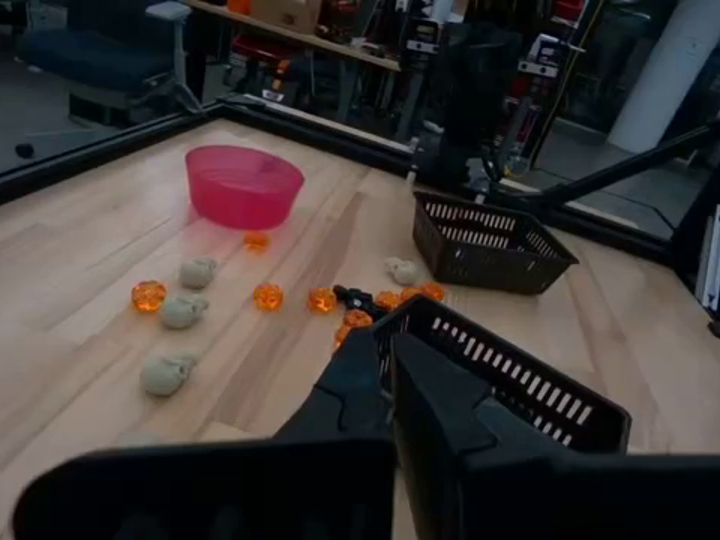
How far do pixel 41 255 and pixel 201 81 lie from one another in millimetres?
2798

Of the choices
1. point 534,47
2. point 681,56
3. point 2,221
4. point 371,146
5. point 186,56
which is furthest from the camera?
point 681,56

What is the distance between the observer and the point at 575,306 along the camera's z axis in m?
0.52

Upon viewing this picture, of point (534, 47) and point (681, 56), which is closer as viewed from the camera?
point (534, 47)

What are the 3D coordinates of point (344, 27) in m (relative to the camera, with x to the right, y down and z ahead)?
(-0.090, -1.406, 2.823)

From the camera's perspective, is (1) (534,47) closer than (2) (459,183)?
Yes

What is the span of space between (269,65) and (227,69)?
1048mm

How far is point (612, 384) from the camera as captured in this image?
41.2 centimetres

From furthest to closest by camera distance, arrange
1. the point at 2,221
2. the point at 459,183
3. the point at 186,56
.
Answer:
the point at 186,56 → the point at 459,183 → the point at 2,221

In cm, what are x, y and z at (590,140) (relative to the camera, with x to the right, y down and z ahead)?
(246.5, -138.7, 515.7)

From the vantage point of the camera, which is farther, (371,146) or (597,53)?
(597,53)

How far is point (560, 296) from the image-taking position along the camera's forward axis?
531mm

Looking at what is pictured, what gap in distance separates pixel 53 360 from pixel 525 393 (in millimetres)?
292

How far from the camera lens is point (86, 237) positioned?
15.54 inches

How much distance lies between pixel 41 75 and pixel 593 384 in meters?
3.86

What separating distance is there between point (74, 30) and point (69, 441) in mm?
2509

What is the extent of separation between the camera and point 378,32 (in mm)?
2990

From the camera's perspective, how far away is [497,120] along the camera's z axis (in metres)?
0.68

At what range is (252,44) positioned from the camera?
3.18 meters

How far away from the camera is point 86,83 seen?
1950 mm

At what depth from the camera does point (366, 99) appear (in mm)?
3513

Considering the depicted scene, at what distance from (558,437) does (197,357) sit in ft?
0.78

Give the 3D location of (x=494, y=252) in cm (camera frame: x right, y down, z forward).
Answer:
(13.1, -1.7, 47.2)
